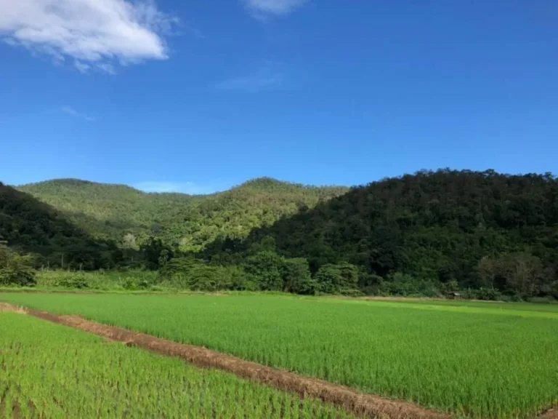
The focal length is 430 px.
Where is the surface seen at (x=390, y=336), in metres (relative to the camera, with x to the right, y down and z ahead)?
(3.19, 3.63, 12.36)

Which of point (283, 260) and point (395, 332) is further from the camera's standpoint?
point (283, 260)

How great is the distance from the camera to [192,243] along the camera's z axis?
76938 millimetres

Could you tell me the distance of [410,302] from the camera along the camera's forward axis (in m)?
37.1

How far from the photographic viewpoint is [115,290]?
129ft

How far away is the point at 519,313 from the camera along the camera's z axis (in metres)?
25.2

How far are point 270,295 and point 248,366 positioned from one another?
33.8 m

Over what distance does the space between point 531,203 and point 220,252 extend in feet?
146

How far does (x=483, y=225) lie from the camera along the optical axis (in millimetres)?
61781

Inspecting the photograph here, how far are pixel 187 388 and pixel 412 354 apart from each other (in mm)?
5073

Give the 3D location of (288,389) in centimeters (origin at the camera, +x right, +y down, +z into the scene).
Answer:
(16, 312, 749)

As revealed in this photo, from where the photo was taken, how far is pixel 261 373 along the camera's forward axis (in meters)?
8.20

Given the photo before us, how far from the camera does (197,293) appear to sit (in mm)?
40938

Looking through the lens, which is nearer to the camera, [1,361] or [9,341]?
[1,361]

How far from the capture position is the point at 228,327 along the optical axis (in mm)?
13438

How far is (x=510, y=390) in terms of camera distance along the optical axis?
645 centimetres

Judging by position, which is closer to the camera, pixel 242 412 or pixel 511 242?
pixel 242 412

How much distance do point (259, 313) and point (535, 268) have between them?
36.6 m

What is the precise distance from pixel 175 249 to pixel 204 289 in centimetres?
2997

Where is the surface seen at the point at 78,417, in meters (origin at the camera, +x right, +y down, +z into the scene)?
(-2.43, 2.52, 5.23)

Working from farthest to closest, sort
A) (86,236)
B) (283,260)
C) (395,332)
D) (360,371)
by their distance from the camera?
(86,236) → (283,260) → (395,332) → (360,371)

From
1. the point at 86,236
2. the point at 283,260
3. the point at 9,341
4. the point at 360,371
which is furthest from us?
the point at 86,236

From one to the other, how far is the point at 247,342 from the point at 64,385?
468 cm
